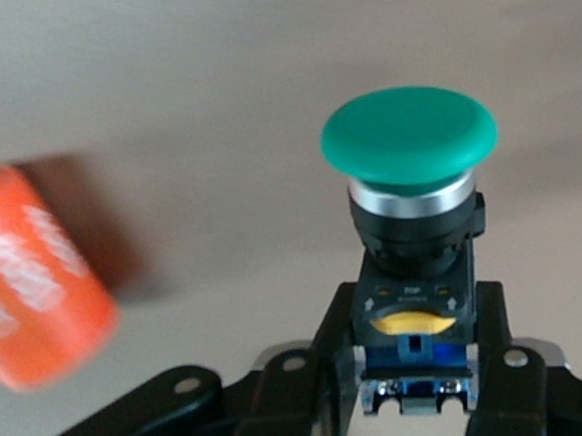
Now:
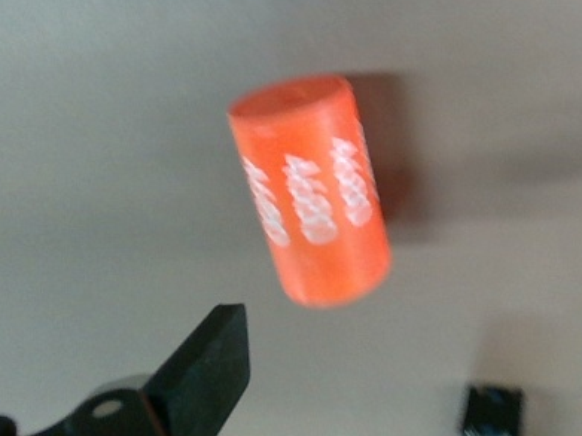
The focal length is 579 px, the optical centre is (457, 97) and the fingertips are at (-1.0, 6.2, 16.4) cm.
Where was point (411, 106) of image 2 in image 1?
[90, 181]
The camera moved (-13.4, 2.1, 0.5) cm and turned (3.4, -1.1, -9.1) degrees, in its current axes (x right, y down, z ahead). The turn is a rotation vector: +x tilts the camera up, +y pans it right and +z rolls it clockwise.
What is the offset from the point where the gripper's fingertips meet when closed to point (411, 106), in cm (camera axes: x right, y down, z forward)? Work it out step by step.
Same point in image 1: (90, 181)
Lens distortion: small
With the camera's turn undone = (90, 181) rotated by (-3.4, 1.1, 9.1) degrees = (91, 157)
Parallax in x = 91 - 411 = -320 px
Pixels from centre = 91 - 457 = -366 px
Depth = (focal length * move right - pixels from centre * move ahead) / parallax = (579 * (-13.4) - (-366) * 0.5) / (-320) = (-7758.6 - (-183)) / (-320) = -7575.6 / (-320) = 23.7 cm
Right of the camera = (x - centre x) * depth / focal length = (411 - 457) * 23.7 / 579 = -1.9 cm
Down from the camera = (y - centre y) * depth / focal length = (106 - 97) * 23.7 / 579 = 0.4 cm
From the fingertips = (right, down, depth) - fingertips = (-1.9, 0.4, 23.7) - (-1.0, 6.2, 16.4) = (-0.9, -5.8, 7.3) cm
Between the fingers? no
